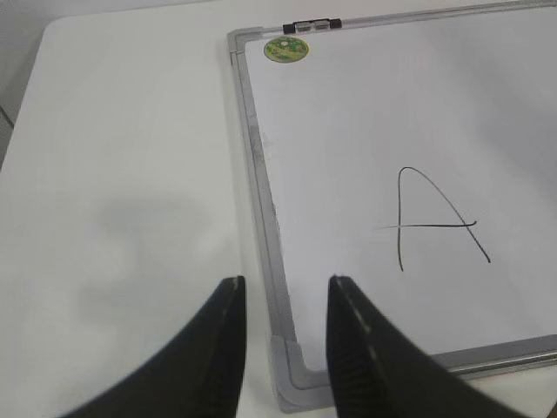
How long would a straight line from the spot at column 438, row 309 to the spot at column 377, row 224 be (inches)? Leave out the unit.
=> 3.5
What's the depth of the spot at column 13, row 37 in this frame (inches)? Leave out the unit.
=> 24.6
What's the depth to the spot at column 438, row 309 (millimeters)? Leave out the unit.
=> 335
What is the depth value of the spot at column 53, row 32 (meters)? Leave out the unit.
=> 0.602
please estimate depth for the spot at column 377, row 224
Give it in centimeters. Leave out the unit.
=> 38.7
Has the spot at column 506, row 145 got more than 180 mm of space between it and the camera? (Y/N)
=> Y
